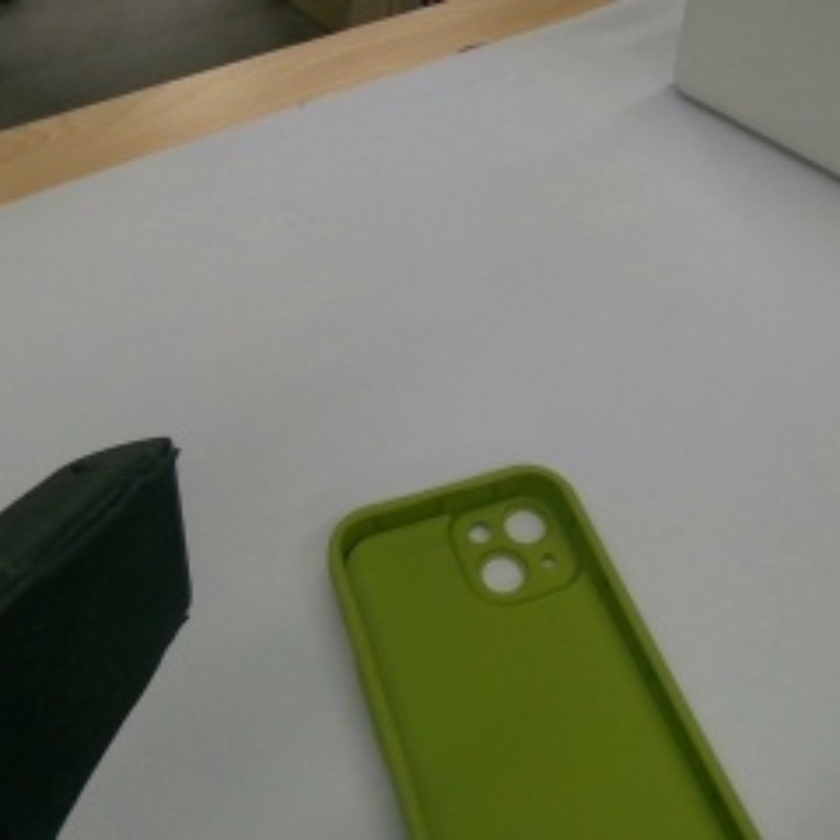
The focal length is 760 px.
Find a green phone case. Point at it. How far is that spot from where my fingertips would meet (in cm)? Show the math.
Where the fingertips would meet: at (527, 470), depth ≈ 11.4 cm
Green phone case: at (540, 743), depth ≈ 19.5 cm
Ahead = object depth - fingertip depth = 19.5 - 11.4 = 8.1 cm
Right of the fingertips ≈ 1.0 cm
Down from the fingertips ≈ 7.6 cm
Distance = sqrt(ahead^2 + right^2 + down^2) = sqrt(8.1^2 + 1.0^2 + 7.6^2) = 11.2 cm
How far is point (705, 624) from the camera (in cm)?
22.0
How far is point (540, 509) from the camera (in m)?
0.240
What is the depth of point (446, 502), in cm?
23.4
